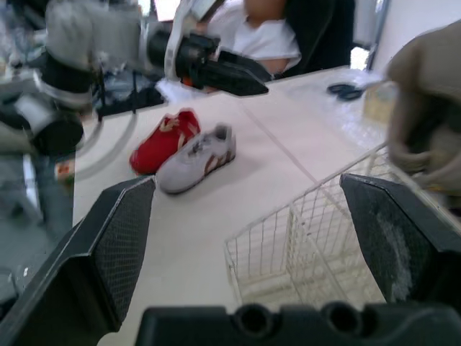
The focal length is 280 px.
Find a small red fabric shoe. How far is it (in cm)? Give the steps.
Position in the image: (175, 131)
Endpoints: (133, 169), (194, 113)
Apparent size = √((194 − 133)² + (169 − 113)²) = 83 px
True size ≈ 15.5 cm
Distance from the camera = focal length × true size ÷ apparent size = 280 × 15.5 ÷ 83 = 52.3 cm
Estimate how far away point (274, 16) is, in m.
0.927
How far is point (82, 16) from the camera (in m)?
0.308
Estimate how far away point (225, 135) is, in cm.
48.9
